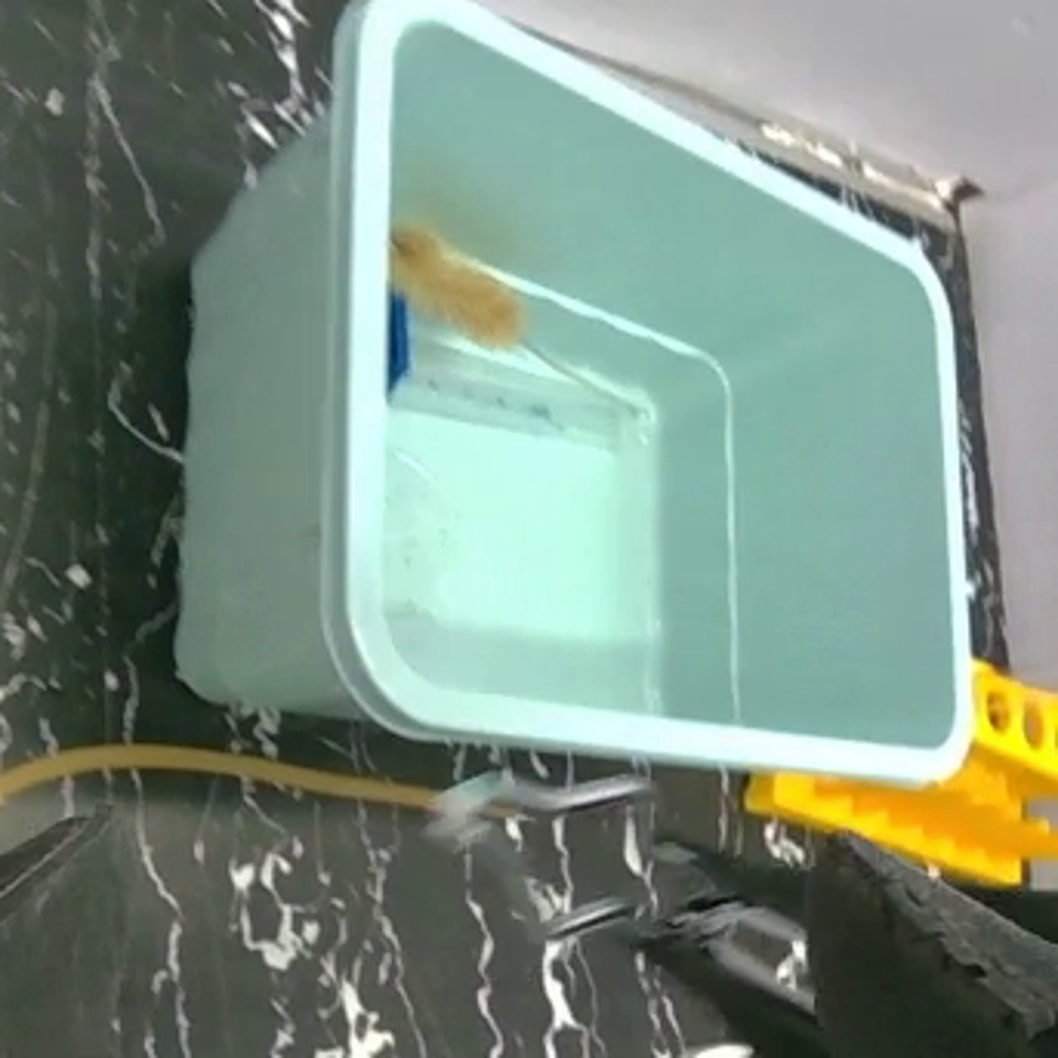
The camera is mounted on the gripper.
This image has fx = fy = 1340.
Camera directions only: what left/right, up/down and forward/back move takes the teal bin at (x=587, y=544) to the tan bristle brush at (x=442, y=282)?
A. right 6 centimetres, up 9 centimetres and back 9 centimetres
B. left 6 centimetres, down 9 centimetres and back 9 centimetres
C. right 6 centimetres, down 9 centimetres and back 9 centimetres
D. left 6 centimetres, up 9 centimetres and back 9 centimetres
Answer:
D
Does the teal bin at (x=587, y=544) measure wider than 20 centimetres?
A. No
B. Yes
Answer:
B
